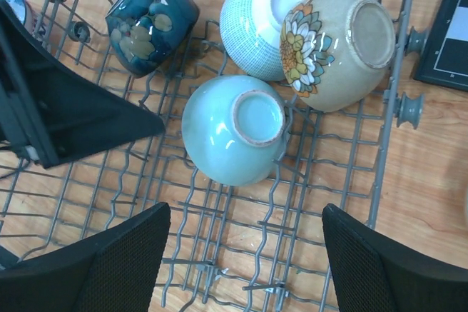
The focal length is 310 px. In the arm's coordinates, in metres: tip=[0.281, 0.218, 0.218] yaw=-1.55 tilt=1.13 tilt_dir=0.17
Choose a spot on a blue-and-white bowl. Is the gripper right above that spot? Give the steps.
Blue-and-white bowl: pixel (247, 36)
Spot straight below the gripper: (307, 230)
Error right in the image ≈ -0.040 m
Error up in the image ≈ 0.187 m
Image right, in the arm's axes = (cos(yaw), sin(yaw)) = (cos(-1.55), sin(-1.55)) = (0.021, -1.000)
Image up, in the arm's axes = (-sin(yaw), cos(yaw)) = (1.000, 0.021)
Move = error right * image right + error up * image up = -0.040 * (0.021, -1.000) + 0.187 * (1.000, 0.021) = (0.186, 0.044) m
Target = tip + move = (0.281, 0.218) + (0.186, 0.044) = (0.467, 0.262) m
Length of the move = sqrt(0.186^2 + 0.044^2) = 0.191 m
Lined up (within 0.02 m)? 0.191 >= 0.02, so no
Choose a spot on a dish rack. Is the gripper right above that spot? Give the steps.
Dish rack: pixel (384, 153)
Spot straight below the gripper: (307, 230)
Error right in the image ≈ 0.075 m
Error up in the image ≈ 0.051 m
Image right, in the arm's axes = (cos(yaw), sin(yaw)) = (cos(-1.55), sin(-1.55)) = (0.021, -1.000)
Image up, in the arm's axes = (-sin(yaw), cos(yaw)) = (1.000, 0.021)
Move = error right * image right + error up * image up = 0.075 * (0.021, -1.000) + 0.051 * (1.000, 0.021) = (0.053, -0.074) m
Target = tip + move = (0.281, 0.218) + (0.053, -0.074) = (0.334, 0.144) m
Length of the move = sqrt(0.053^2 + (-0.074)^2) = 0.091 m
Lined up (within 0.02 m)? 0.091 >= 0.02, so no
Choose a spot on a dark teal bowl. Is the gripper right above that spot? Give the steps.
Dark teal bowl: pixel (150, 28)
Spot straight below the gripper: (307, 230)
Error right in the image ≈ -0.148 m
Error up in the image ≈ 0.212 m
Image right, in the arm's axes = (cos(yaw), sin(yaw)) = (cos(-1.55), sin(-1.55)) = (0.021, -1.000)
Image up, in the arm's axes = (-sin(yaw), cos(yaw)) = (1.000, 0.021)
Move = error right * image right + error up * image up = -0.148 * (0.021, -1.000) + 0.212 * (1.000, 0.021) = (0.209, 0.152) m
Target = tip + move = (0.281, 0.218) + (0.209, 0.152) = (0.490, 0.370) m
Length of the move = sqrt(0.209^2 + 0.152^2) = 0.258 m
Lined up (within 0.02 m)? 0.258 >= 0.02, so no
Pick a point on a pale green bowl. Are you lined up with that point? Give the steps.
Pale green bowl: pixel (232, 139)
Spot straight below the gripper: (307, 230)
Error right in the image ≈ -0.050 m
Error up in the image ≈ 0.076 m
Image right, in the arm's axes = (cos(yaw), sin(yaw)) = (cos(-1.55), sin(-1.55)) = (0.021, -1.000)
Image up, in the arm's axes = (-sin(yaw), cos(yaw)) = (1.000, 0.021)
Move = error right * image right + error up * image up = -0.050 * (0.021, -1.000) + 0.076 * (1.000, 0.021) = (0.075, 0.052) m
Target = tip + move = (0.281, 0.218) + (0.075, 0.052) = (0.356, 0.270) m
Length of the move = sqrt(0.075^2 + 0.052^2) = 0.091 m
Lined up (within 0.02 m)? 0.091 >= 0.02, so no
